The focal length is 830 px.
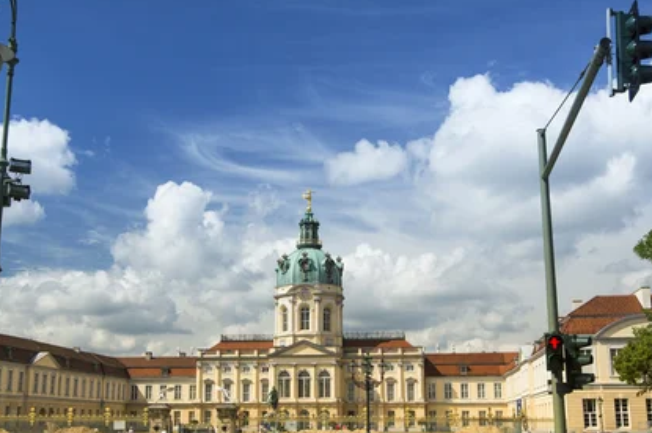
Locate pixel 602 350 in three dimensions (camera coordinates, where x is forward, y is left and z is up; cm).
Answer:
(6825, -2270, -1105)

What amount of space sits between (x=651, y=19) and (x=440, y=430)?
71.8 metres

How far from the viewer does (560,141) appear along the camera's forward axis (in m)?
12.9

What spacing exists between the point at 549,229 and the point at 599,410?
194ft

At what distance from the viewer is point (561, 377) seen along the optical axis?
1311 centimetres

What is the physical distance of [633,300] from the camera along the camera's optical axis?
74069 mm

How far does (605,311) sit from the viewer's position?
72.5 metres

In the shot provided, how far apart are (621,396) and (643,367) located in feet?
64.4

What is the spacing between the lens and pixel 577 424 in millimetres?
67292

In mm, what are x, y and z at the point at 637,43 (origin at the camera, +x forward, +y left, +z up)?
(10135, -3736, 2082)

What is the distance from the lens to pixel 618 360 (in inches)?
2128

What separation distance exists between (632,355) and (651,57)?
44.3 metres

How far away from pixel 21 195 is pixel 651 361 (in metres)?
44.0

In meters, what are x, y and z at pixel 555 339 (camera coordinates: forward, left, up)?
(13.05, -3.60, -1.94)

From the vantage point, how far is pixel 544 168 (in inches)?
550

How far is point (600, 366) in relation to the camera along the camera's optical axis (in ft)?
223

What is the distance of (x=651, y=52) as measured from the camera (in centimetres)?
1011
